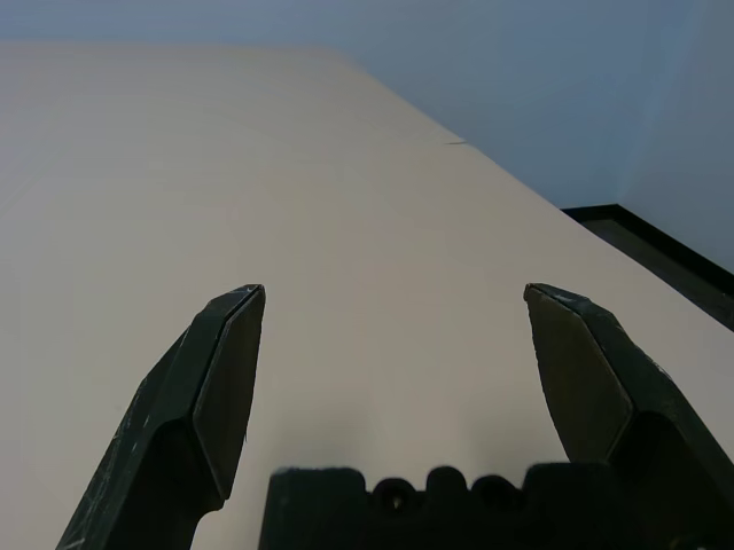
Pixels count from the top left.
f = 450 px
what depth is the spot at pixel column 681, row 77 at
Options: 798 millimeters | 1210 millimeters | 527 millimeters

1210 millimeters

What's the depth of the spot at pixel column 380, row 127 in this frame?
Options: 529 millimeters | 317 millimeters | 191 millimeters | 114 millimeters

529 millimeters

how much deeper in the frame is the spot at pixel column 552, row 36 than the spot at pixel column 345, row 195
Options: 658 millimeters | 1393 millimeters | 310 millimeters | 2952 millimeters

658 millimeters

